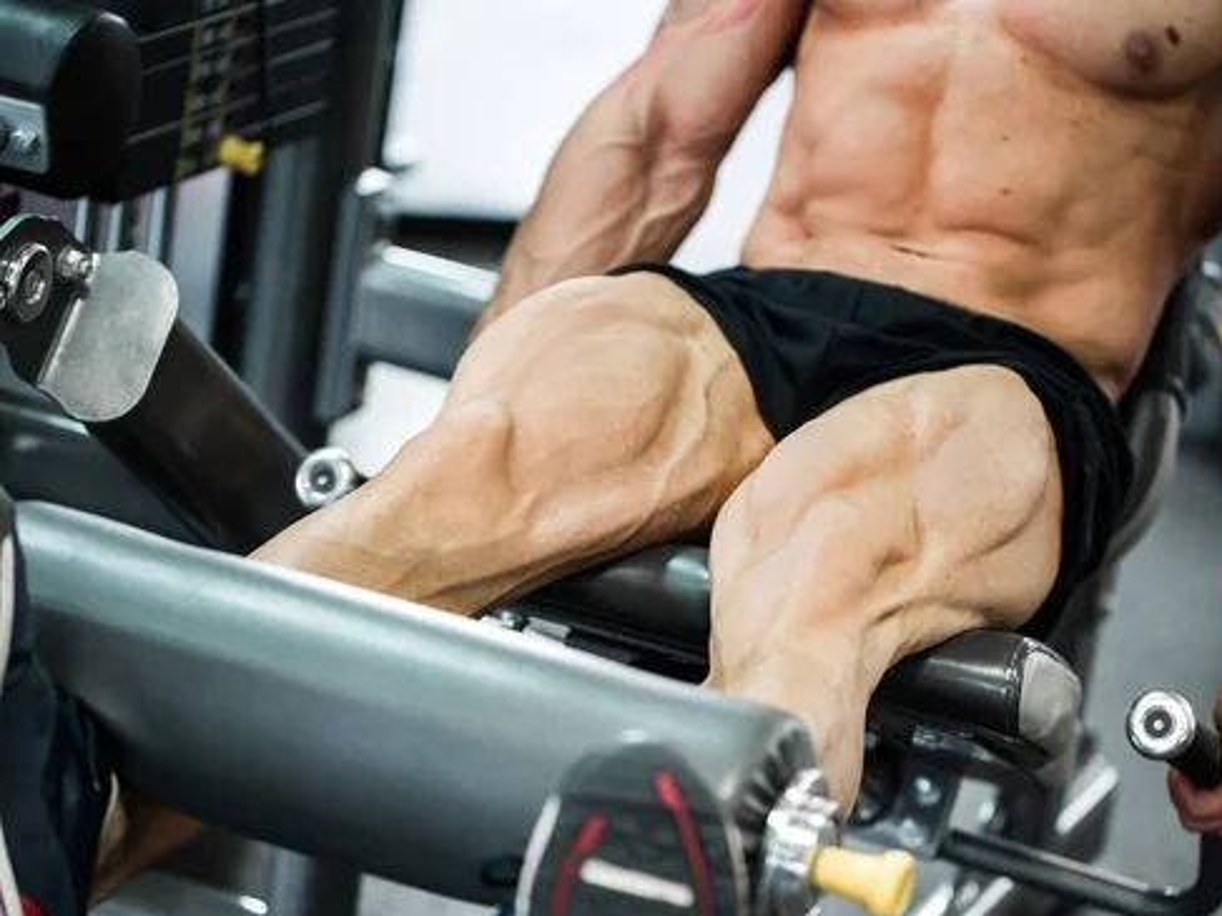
camera-to-metal plate distance: 2.55 m
measured depth of the surface at (x=69, y=708): 2.19 m
sensor-to-yellow adjustment pin at pixel (x=866, y=879) distance: 2.08 m
camera-to-surface at (x=114, y=269) distance: 2.53 m
